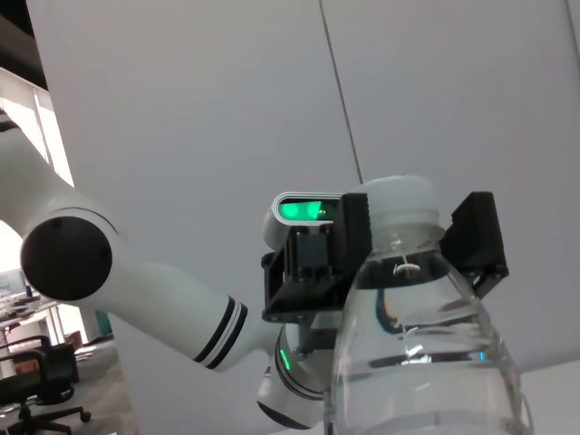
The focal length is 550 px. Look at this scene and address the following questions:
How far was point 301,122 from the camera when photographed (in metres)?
0.798

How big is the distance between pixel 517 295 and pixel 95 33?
719 millimetres

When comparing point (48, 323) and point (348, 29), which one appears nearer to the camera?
point (348, 29)

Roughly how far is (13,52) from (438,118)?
4292 millimetres

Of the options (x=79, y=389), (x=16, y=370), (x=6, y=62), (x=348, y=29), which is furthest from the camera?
(x=6, y=62)

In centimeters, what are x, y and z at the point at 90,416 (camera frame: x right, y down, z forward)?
(-110.7, 106.3, 297.6)

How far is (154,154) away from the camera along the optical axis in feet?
2.621

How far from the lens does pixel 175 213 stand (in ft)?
2.632

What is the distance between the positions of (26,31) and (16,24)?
0.091 m

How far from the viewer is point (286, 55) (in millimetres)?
793

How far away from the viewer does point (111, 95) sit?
79.6 cm

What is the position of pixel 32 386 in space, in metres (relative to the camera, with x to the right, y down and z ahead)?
(-1.491, 0.948, 3.127)

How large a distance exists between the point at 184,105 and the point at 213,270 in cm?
24.4

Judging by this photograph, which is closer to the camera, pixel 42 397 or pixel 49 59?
pixel 49 59

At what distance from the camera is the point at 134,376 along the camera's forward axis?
0.802m

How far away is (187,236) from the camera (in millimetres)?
804

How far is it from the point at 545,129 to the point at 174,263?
57.2cm

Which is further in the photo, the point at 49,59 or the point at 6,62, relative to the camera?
the point at 6,62

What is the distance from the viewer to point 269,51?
0.793 m

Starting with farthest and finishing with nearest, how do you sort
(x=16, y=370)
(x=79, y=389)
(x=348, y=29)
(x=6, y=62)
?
(x=6, y=62) > (x=79, y=389) > (x=16, y=370) > (x=348, y=29)

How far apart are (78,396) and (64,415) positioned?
42.6cm

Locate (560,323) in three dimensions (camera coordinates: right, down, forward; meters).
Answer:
(0.388, 0.155, 0.815)

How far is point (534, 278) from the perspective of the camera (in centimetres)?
81.2
